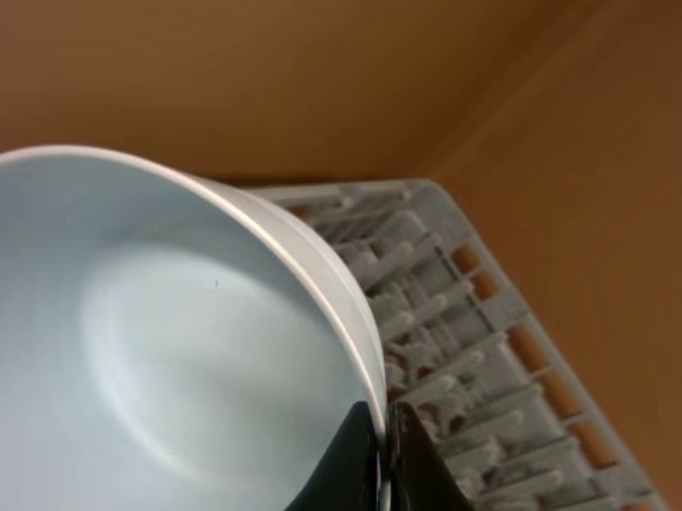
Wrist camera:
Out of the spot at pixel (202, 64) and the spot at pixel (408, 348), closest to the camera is the spot at pixel (202, 64).
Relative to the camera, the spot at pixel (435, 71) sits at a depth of 18in.
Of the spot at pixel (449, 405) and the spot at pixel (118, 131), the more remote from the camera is the spot at pixel (449, 405).
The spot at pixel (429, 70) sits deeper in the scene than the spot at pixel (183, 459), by 12in.
